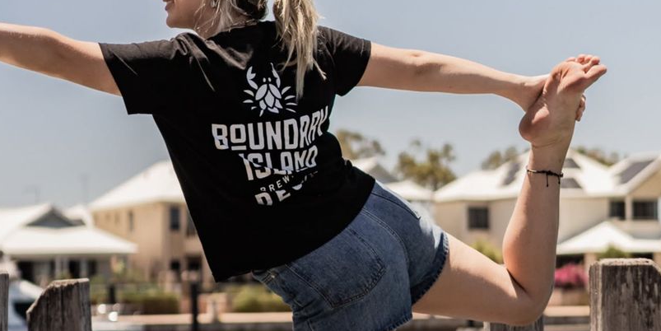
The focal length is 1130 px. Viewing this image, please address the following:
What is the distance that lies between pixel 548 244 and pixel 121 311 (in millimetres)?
29264

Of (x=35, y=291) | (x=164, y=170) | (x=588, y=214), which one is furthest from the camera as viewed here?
(x=164, y=170)

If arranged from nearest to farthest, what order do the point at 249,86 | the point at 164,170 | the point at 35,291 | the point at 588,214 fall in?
1. the point at 249,86
2. the point at 35,291
3. the point at 588,214
4. the point at 164,170

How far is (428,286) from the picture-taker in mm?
2846

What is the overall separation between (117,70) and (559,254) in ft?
128

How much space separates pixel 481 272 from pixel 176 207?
47765 millimetres

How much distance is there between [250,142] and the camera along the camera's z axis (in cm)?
253

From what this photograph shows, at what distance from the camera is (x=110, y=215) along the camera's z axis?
5596cm

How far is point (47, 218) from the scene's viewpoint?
46.4 m

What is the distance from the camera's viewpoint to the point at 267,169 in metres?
2.54

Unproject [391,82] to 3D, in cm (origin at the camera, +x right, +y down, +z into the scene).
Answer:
(15, -21, 281)

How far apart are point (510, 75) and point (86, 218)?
60450mm

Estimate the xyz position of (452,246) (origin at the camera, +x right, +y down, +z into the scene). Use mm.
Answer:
(310, 206, 2886)

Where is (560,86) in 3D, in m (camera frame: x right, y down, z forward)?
(0.59, -0.20, 2.89)

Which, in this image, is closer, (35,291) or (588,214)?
(35,291)

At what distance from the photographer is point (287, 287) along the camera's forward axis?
2641mm

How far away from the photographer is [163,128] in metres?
2.62

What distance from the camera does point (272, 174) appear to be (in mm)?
2546

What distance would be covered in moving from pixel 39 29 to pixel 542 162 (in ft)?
4.31

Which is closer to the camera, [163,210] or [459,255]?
[459,255]

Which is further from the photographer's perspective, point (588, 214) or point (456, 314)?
point (588, 214)

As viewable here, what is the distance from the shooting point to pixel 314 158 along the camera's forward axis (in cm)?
262

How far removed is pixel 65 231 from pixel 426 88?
3710cm
